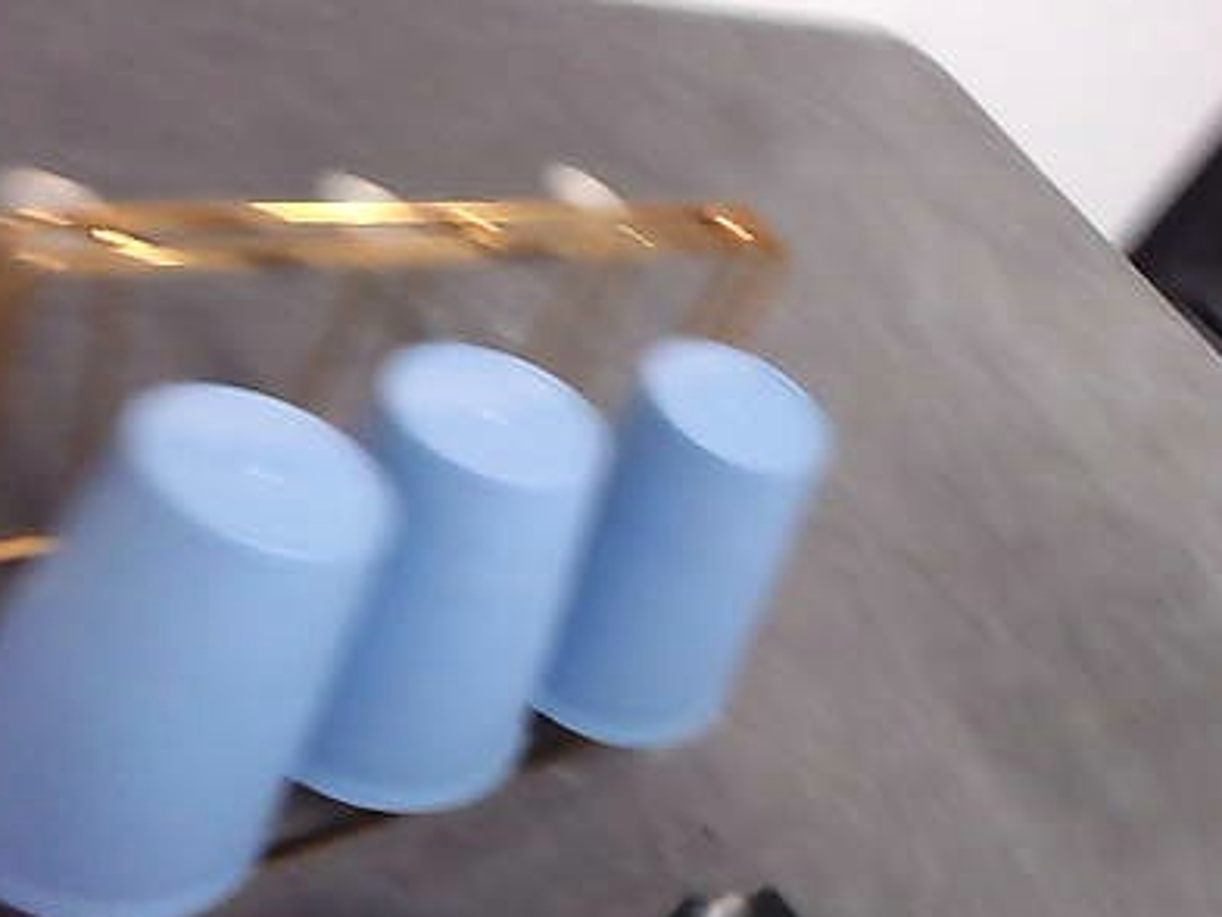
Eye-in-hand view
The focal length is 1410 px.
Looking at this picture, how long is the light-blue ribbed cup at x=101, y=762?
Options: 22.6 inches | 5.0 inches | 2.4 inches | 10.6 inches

5.0 inches

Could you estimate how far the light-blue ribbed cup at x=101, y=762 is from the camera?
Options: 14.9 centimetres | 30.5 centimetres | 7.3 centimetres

30.5 centimetres

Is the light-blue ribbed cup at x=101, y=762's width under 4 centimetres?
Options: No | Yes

No

